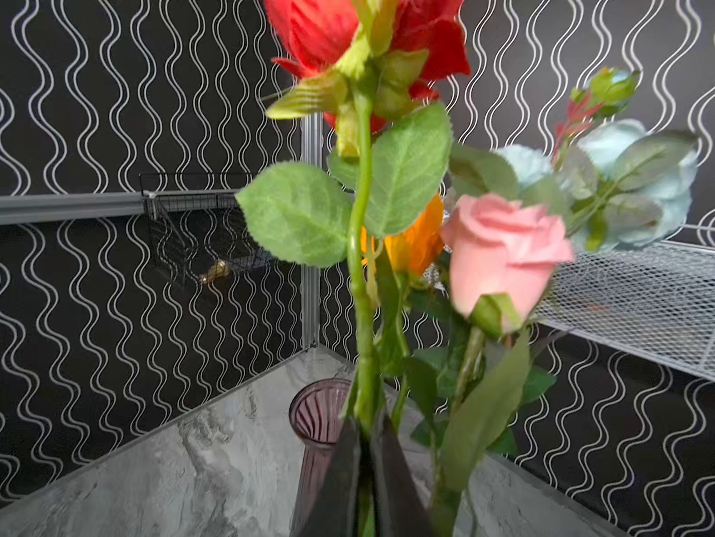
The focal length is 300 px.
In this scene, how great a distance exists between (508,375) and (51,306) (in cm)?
63.0

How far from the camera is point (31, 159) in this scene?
0.419 meters

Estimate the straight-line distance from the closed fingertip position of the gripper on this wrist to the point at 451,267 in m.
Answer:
0.083

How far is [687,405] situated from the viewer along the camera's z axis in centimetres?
39.0

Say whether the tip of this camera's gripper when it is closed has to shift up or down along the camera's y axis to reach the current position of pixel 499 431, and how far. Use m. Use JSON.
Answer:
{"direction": "down", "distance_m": 0.020}

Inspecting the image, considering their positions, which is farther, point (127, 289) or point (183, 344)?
point (183, 344)

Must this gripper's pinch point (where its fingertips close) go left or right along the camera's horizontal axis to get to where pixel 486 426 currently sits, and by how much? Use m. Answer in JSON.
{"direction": "right", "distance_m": 0.052}

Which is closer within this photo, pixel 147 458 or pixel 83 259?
pixel 83 259

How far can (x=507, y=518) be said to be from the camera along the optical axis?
455 mm

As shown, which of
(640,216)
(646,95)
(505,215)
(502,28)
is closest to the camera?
(505,215)

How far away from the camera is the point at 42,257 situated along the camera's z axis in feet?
1.478

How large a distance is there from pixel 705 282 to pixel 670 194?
0.232 m

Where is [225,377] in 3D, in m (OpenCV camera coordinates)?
(-0.317, 0.244, 0.740)

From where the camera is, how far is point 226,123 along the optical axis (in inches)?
23.48

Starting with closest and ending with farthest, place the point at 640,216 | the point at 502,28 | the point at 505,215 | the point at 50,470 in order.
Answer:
1. the point at 505,215
2. the point at 640,216
3. the point at 502,28
4. the point at 50,470

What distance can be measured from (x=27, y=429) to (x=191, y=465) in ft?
0.809

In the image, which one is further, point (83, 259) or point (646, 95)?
point (83, 259)

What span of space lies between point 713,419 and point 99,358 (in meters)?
0.923

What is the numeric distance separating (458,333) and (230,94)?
2.073 feet

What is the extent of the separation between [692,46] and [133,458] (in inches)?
37.85

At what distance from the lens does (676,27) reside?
337 millimetres

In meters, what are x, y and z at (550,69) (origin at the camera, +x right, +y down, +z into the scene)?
(0.286, -0.275, 0.428)

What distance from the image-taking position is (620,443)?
0.448m

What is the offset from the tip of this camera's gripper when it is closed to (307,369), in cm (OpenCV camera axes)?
(-13.0, 18.7, 66.7)

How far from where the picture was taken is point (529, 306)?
0.125 m

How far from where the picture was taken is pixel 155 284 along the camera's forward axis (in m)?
0.573

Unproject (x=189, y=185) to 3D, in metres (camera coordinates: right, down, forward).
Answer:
(-0.313, -0.145, 0.573)
